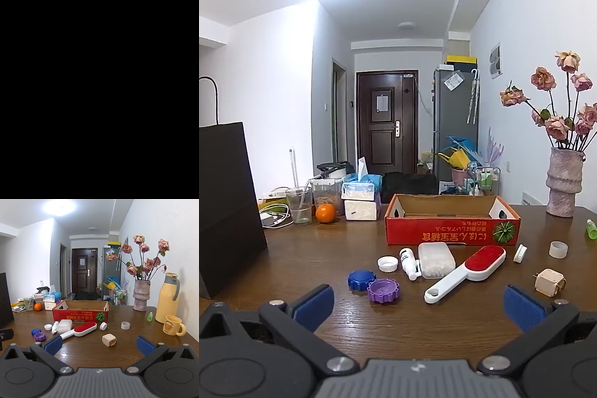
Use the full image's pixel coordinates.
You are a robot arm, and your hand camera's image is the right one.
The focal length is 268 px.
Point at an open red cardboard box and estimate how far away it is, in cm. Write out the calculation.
Position in the image: (452, 228)
Opposite edges: (385, 219), (520, 221)
Size in pixels = sqrt((520 - 385)**2 + (221 - 219)**2) = 135 px
Physical size ~ 32.7 cm
Depth = focal length * physical size / size in pixels = 268 * 32.7 / 135 = 64.9 cm
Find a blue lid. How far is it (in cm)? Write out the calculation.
Position in the image: (361, 280)
Opposite edges: (347, 282), (374, 280)
Size in pixels = sqrt((374 - 347)**2 + (282 - 280)**2) = 27 px
Physical size ~ 5.0 cm
Depth = focal length * physical size / size in pixels = 268 * 5.0 / 27 = 49.6 cm
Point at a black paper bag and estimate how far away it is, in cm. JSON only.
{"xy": [212, 210], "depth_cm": 41.4}
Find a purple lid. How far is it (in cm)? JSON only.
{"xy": [384, 290], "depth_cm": 45.7}
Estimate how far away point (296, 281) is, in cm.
47.9
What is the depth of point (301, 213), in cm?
77.1
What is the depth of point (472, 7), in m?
2.391
